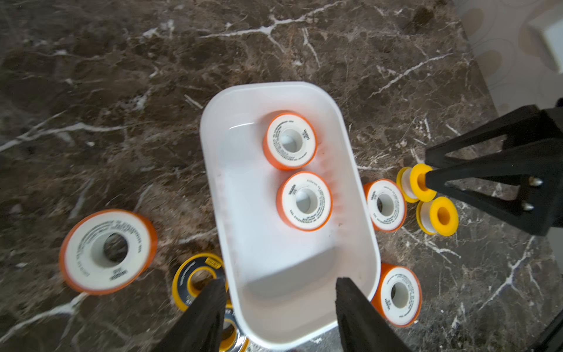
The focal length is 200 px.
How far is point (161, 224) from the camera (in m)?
0.224
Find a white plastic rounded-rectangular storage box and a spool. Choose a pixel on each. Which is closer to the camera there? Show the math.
White plastic rounded-rectangular storage box: at (284, 264), depth ~ 25.3 cm
Spool: at (96, 275), depth ~ 18.2 cm
Compare the depths: 18.2 < 25.3
Closer: spool
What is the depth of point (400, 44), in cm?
39.3
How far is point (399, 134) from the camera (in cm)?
35.1
